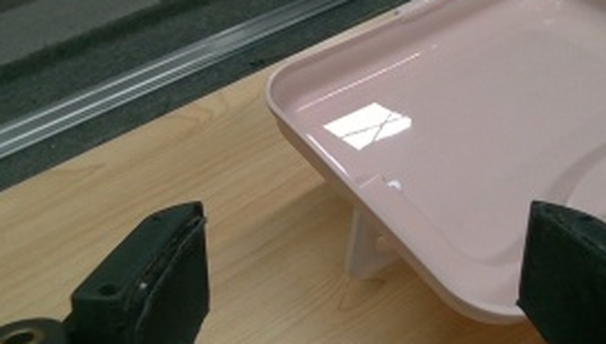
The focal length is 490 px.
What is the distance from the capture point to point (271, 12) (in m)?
1.36

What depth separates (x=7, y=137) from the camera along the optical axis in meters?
1.12

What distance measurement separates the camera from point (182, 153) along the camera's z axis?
335mm

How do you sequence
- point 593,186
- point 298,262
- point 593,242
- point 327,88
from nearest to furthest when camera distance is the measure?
point 593,242
point 593,186
point 327,88
point 298,262

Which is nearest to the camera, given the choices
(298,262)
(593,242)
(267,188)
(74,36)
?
(593,242)

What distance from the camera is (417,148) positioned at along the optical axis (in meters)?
0.23

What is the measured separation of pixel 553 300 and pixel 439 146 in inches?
5.81

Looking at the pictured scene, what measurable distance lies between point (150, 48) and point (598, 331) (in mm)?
1326

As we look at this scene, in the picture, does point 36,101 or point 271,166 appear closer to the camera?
point 271,166

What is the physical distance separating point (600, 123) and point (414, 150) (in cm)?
9.3

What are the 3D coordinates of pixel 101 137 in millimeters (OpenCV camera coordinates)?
(-458, -78, 1125)

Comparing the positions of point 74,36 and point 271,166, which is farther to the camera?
point 74,36

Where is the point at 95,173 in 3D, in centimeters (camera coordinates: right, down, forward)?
(-13.7, 0.1, 32.5)

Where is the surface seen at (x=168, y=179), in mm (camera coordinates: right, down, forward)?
(-88, 5, 322)

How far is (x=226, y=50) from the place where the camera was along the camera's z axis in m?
1.27

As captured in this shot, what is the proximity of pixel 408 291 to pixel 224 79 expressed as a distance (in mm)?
1018

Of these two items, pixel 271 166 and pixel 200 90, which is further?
pixel 200 90

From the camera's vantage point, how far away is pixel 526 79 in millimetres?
254

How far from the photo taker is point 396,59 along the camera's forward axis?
10.36 inches

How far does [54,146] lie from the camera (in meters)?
1.11

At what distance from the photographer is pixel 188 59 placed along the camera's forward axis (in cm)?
125.1

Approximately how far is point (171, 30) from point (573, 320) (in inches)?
53.38

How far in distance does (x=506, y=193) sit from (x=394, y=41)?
0.339 ft
